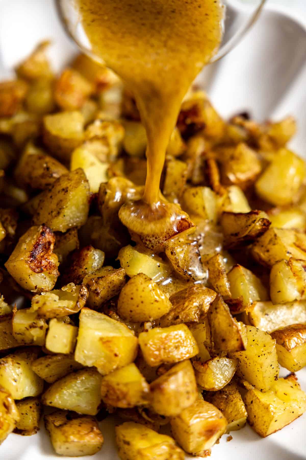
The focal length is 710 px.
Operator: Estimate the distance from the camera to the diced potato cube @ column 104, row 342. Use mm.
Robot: 252 mm
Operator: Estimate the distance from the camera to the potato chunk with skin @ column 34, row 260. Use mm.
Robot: 275 mm
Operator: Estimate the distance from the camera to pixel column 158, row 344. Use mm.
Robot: 253 mm
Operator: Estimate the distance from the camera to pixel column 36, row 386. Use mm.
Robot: 265 mm
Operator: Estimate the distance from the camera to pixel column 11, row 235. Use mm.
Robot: 299 mm
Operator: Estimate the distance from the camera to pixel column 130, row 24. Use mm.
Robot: 290 mm
